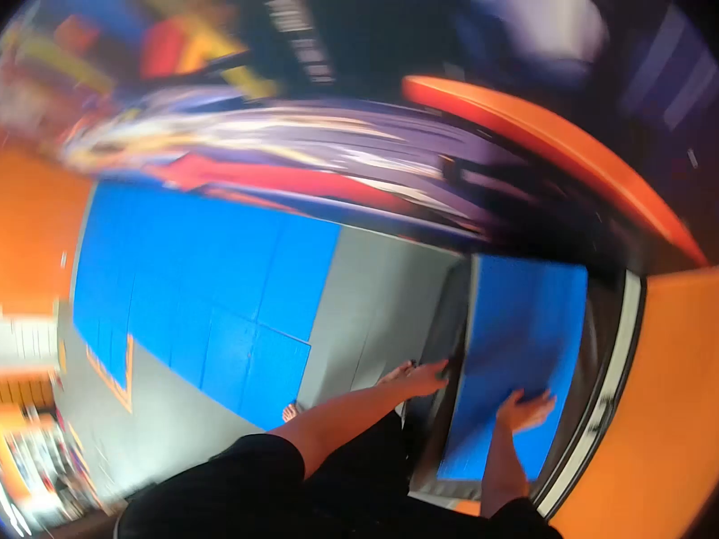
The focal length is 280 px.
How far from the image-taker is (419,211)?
0.85 meters

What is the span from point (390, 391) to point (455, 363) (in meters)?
0.26

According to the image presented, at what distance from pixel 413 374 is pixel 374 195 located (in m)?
0.66

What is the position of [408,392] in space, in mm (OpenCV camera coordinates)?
(97, 238, 491)

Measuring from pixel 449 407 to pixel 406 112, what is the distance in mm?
679

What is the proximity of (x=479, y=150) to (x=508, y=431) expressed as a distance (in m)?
0.62

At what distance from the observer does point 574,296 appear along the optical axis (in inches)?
22.21

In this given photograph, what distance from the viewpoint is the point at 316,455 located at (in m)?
0.33

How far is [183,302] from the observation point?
5.213 feet

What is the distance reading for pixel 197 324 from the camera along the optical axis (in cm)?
154.5

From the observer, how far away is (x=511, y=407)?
55.3 centimetres

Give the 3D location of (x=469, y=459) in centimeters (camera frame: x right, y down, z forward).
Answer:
(30.7, 51.5, 57.5)

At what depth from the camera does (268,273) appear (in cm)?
143.8

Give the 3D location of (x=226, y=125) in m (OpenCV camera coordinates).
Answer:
(-0.301, -0.333, 0.517)

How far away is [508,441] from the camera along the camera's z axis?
0.49 meters

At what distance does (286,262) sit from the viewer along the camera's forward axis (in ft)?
4.66
